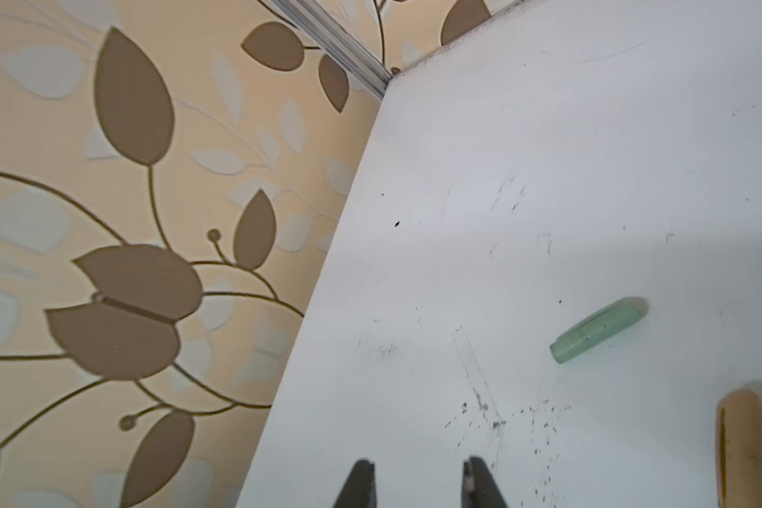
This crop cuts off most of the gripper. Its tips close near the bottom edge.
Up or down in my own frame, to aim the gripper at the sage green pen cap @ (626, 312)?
Down.

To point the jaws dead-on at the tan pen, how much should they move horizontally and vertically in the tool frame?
Right by 14.3 centimetres and down by 7.7 centimetres.

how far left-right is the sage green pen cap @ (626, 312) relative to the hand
Right by 12.7 centimetres.

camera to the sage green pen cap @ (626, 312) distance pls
About 23.9 centimetres.

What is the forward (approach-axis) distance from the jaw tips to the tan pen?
About 5.1 centimetres.

